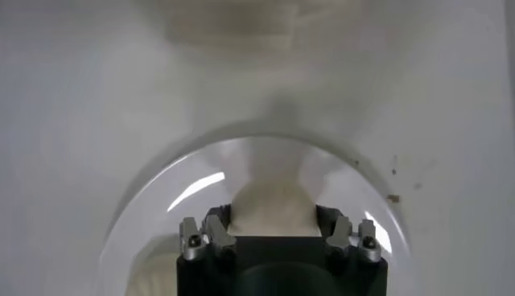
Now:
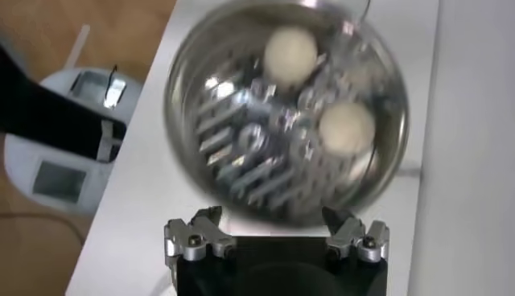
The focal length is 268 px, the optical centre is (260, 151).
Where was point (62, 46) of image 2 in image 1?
out of view
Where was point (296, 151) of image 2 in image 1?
out of view
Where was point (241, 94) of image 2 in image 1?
out of view
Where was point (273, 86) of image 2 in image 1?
out of view
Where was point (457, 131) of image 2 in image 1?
out of view
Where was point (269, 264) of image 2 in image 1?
on the gripper
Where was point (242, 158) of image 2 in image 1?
out of view
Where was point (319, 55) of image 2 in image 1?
out of view
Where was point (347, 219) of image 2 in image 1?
on the gripper
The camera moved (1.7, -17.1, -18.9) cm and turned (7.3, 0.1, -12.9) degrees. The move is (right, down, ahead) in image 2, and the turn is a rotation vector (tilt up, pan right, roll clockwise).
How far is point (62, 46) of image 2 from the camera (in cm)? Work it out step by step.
In image 1: out of view, so can't triangulate
Estimated depth ≈ 131.6 cm
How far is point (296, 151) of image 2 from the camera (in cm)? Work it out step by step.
In image 1: out of view, so can't triangulate
Estimated depth ≈ 38.0 cm
